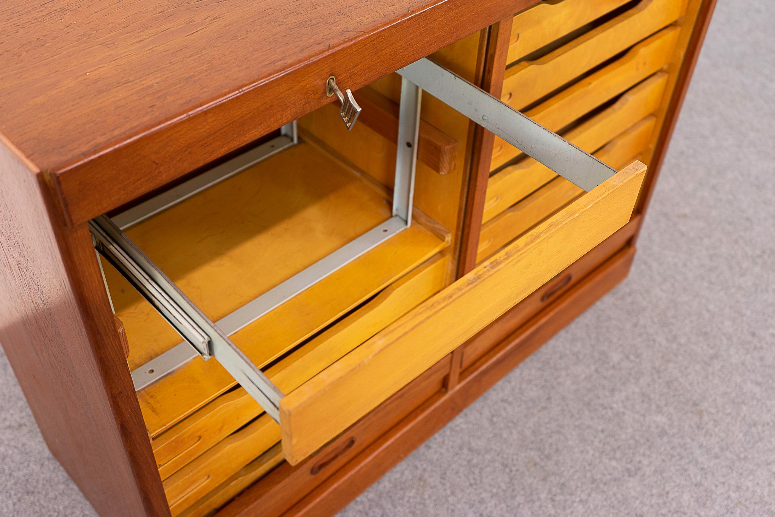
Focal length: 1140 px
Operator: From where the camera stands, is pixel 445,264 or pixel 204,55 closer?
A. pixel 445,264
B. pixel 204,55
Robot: B.
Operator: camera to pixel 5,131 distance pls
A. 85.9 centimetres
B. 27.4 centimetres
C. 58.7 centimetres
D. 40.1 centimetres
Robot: A.
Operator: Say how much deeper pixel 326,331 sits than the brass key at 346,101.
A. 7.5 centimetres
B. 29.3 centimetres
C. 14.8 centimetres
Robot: B.
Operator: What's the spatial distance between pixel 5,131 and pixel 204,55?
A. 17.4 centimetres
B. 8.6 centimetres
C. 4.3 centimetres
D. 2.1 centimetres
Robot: A.
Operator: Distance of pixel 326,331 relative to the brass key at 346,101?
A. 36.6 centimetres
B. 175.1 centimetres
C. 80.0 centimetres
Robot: A.
